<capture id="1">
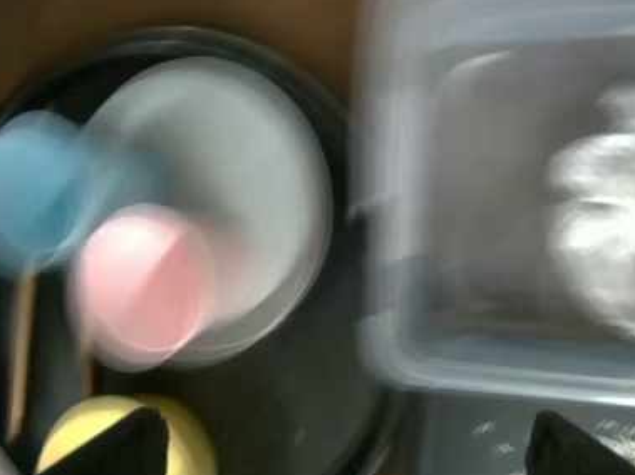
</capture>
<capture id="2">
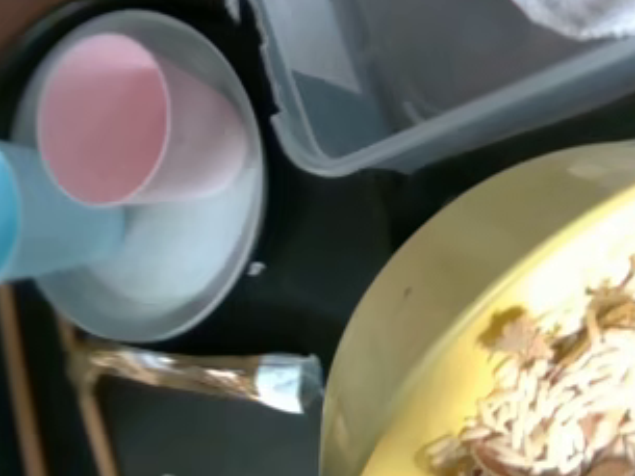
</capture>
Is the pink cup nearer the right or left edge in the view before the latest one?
left

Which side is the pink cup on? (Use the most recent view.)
left

